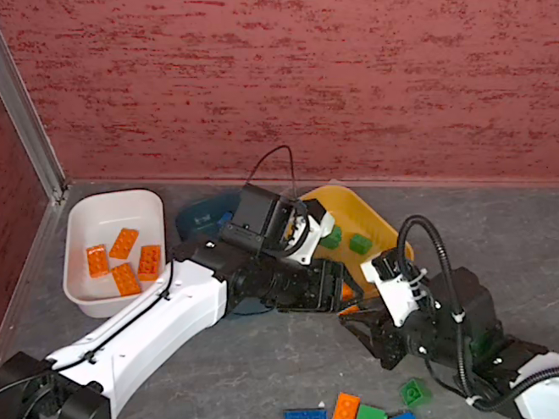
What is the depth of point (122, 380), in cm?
49.9
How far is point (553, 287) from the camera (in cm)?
108.8
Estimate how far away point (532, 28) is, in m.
1.00
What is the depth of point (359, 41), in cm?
100.8
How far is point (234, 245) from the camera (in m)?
0.69
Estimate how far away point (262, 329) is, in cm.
103.0
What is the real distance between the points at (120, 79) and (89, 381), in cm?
74.5
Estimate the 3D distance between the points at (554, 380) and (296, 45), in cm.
67.7
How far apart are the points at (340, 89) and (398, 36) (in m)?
0.14
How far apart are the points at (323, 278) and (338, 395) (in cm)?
27.3
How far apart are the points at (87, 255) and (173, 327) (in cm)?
63.4
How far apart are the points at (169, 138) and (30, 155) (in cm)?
27.0
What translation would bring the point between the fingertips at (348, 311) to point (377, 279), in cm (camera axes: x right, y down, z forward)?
3.2, -5.1, -9.5
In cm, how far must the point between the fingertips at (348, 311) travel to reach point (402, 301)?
11.4
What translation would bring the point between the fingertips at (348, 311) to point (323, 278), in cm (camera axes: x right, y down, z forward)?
-3.6, -5.3, -10.6
